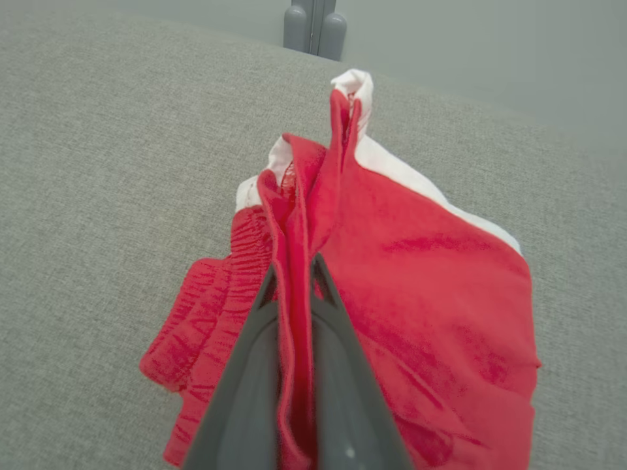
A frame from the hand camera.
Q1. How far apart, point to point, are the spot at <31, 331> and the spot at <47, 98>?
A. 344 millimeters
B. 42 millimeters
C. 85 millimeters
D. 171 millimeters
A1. D

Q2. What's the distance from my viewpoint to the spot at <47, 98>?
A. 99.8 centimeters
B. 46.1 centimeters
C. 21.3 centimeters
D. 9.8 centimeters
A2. C

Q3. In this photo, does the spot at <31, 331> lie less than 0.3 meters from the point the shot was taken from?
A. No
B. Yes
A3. B

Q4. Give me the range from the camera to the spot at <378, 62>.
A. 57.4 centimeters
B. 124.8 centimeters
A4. A

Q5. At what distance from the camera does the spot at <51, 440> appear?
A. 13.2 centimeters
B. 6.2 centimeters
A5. A

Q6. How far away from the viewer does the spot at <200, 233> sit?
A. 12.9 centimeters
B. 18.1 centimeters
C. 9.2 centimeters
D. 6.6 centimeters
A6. B

